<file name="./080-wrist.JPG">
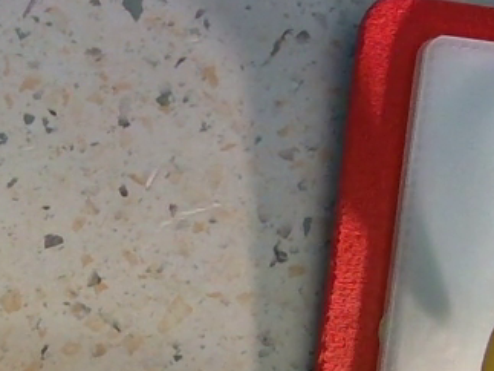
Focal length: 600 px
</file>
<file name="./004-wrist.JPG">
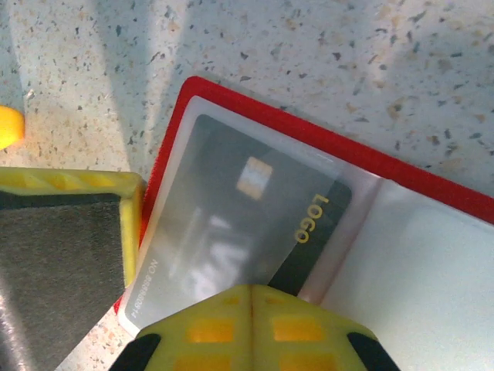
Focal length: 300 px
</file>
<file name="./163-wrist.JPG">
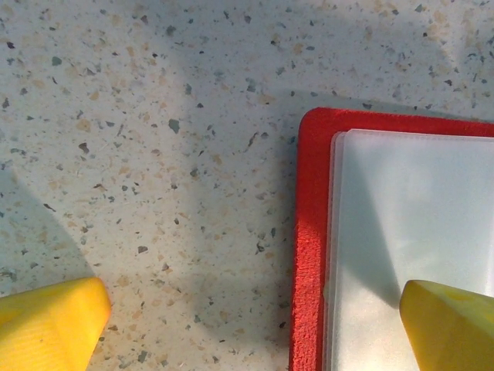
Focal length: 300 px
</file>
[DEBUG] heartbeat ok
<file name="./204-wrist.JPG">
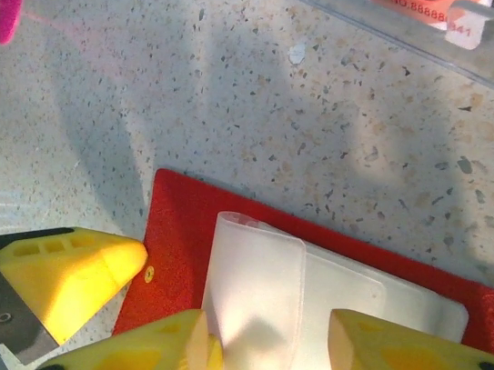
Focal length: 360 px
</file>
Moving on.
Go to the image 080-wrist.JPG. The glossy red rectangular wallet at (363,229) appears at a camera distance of 4.0 inches.
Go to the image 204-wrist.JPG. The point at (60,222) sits 10.2 inches from the camera.
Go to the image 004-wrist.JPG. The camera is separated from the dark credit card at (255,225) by 3.7 inches.
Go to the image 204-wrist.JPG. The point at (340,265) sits 4.5 inches from the camera.
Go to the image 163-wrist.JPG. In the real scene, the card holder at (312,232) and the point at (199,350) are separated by 2.1 inches, point to point.
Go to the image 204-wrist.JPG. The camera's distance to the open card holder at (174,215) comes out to 6.8 inches.
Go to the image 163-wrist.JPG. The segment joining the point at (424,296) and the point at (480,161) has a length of 2.0 inches.
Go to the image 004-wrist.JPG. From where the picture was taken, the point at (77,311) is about 3.3 inches away.
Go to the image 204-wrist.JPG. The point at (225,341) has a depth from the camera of 5.1 inches.
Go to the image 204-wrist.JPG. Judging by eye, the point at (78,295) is 6.7 inches from the camera.
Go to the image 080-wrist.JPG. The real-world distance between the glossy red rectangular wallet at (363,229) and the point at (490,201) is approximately 0.9 inches.
